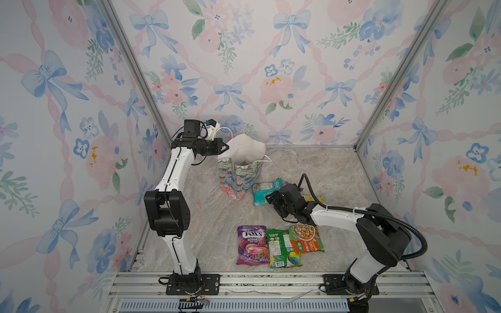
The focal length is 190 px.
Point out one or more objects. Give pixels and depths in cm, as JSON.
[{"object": "aluminium rail frame", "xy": [238, 293], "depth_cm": 74.1}]
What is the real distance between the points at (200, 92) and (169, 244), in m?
0.74
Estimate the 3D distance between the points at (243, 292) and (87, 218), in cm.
59.5
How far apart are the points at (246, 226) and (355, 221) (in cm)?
50.1
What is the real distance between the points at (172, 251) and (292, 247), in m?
0.48
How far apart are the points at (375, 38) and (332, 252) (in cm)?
91.4
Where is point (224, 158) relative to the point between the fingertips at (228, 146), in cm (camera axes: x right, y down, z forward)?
-1.0, 5.7, -6.1
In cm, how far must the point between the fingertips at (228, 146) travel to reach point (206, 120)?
15.5
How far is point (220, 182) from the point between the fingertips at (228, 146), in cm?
18.6
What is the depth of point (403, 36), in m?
0.80
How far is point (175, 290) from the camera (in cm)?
74.2
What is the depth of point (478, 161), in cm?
58.6
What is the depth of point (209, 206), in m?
0.97
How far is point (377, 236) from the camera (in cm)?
46.5
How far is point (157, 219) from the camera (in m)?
0.51
